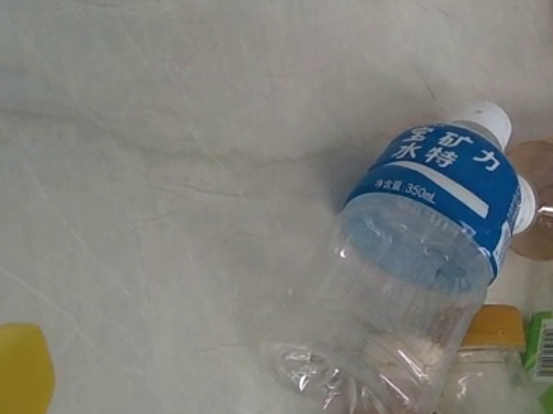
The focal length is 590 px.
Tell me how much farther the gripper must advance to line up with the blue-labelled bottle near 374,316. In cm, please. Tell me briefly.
Roughly 8.6 cm ahead of the tips.
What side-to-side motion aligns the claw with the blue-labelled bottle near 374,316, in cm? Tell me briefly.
My estimate is 1.1 cm to the right.
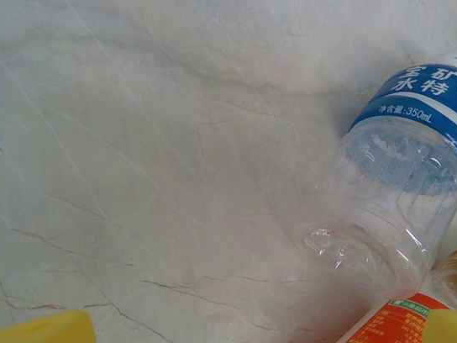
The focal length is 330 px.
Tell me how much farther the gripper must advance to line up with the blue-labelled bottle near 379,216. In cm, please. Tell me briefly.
Roughly 5.8 cm ahead of the tips.
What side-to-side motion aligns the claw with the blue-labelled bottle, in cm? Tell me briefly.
My estimate is 5.3 cm to the right.
